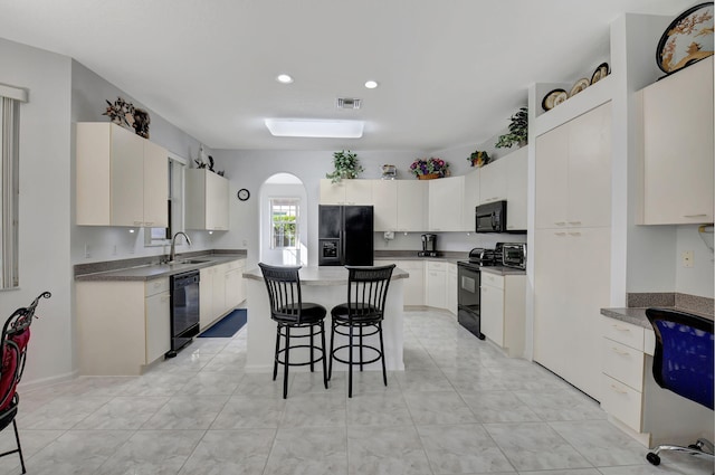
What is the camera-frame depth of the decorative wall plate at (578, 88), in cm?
271.0
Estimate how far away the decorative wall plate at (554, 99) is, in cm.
299.1
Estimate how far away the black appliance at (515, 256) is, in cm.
359.8
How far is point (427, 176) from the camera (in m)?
5.42
